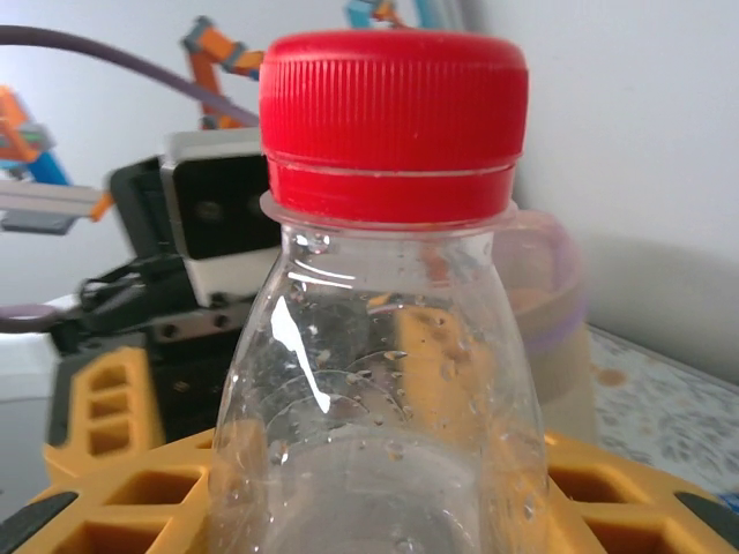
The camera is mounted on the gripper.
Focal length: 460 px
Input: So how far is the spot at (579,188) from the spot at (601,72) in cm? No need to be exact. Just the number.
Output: 19
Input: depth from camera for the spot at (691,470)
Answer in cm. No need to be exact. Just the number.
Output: 50
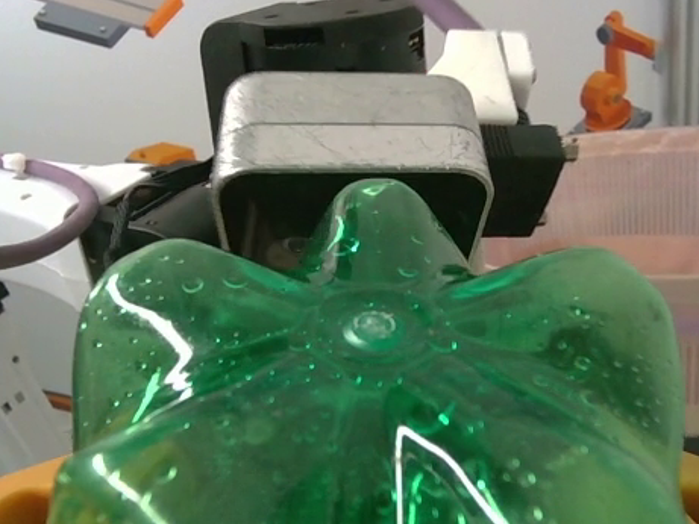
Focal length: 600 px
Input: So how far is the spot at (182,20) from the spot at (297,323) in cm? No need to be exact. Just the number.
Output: 65
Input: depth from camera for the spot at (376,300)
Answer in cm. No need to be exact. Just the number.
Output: 7
